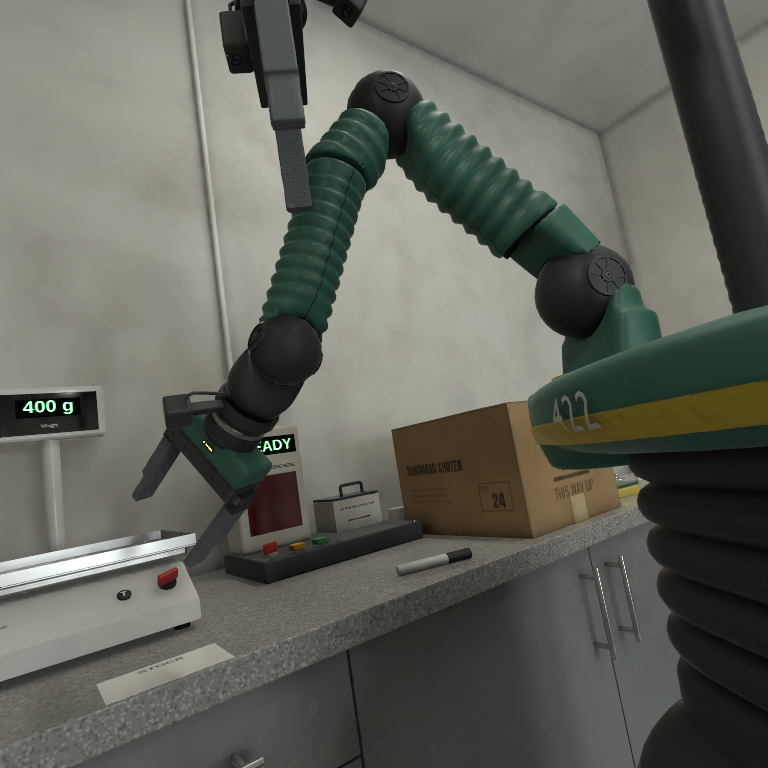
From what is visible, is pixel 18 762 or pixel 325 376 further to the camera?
pixel 325 376

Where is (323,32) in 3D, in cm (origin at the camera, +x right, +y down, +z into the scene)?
(-20.9, -121.7, 171.6)

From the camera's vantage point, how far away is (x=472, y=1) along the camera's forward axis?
183.4 centimetres

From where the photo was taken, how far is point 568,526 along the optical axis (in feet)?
3.237

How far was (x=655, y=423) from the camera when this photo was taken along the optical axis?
284 millimetres

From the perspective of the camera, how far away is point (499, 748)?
782 millimetres

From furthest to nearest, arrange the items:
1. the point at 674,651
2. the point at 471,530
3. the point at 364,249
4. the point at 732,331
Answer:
1. the point at 364,249
2. the point at 674,651
3. the point at 471,530
4. the point at 732,331

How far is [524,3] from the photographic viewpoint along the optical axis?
6.162ft

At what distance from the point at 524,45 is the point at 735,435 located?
236.2cm

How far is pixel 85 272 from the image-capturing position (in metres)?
1.117

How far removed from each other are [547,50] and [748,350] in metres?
2.430

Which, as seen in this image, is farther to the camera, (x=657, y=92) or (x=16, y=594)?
(x=657, y=92)

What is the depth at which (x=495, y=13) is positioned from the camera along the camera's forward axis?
6.238ft

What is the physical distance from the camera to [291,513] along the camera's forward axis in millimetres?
1086

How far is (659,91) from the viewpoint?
2.518 m

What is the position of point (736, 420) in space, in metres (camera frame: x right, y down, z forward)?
(0.174, 0.018, 0.245)

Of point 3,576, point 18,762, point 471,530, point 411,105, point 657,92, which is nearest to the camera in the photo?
point 18,762

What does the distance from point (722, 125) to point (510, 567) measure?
673mm

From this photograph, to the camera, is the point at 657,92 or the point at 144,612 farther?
the point at 657,92

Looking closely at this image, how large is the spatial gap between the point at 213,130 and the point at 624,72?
79.63 inches

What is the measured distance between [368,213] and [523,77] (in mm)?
1239

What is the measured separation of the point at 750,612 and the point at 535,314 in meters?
1.838

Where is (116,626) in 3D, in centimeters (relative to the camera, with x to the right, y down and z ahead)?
(-34.4, 31.1, 63.6)
